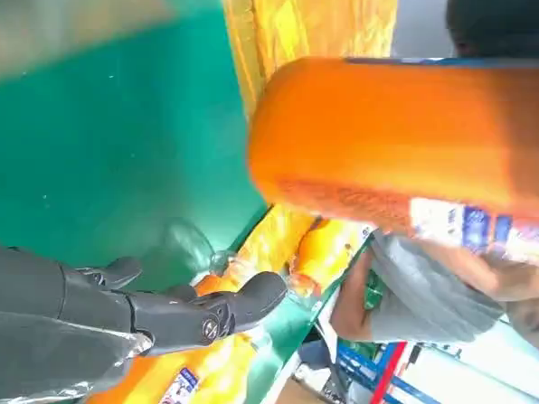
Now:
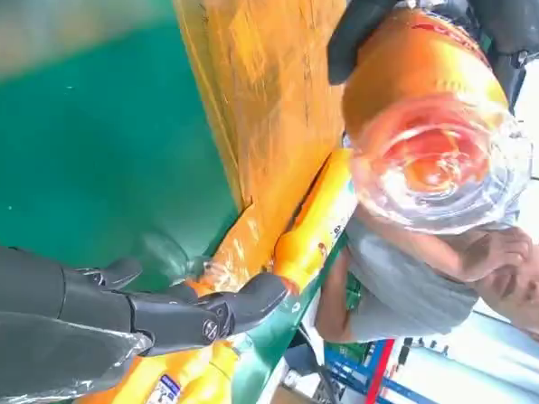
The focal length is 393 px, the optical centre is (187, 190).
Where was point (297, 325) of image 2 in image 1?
[314, 321]
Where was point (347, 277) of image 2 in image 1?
[368, 275]
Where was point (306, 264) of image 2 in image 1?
[329, 263]
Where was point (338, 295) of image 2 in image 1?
[358, 293]
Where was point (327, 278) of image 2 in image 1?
[348, 276]
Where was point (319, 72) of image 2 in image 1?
hidden
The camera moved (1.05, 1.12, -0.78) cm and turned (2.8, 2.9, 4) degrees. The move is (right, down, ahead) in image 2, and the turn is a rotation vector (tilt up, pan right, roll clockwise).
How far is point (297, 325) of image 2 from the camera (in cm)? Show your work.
Match in image 1: (314, 321)
Lens distortion: small
Corrected for the turn = (314, 321) rotated by (-2.8, -2.9, -4) degrees = (304, 332)
Disparity in x = 304 − 297 = 7 px, too small to triangulate
Estimated depth ≈ 79.5 cm
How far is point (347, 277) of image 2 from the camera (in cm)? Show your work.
Match in image 1: (368, 275)
Lens distortion: small
Corrected for the turn = (368, 275) rotated by (-2.8, -2.9, -4) degrees = (352, 281)
Disparity in x = 352 − 347 = 5 px, too small to triangulate
Estimated depth ≈ 89.5 cm
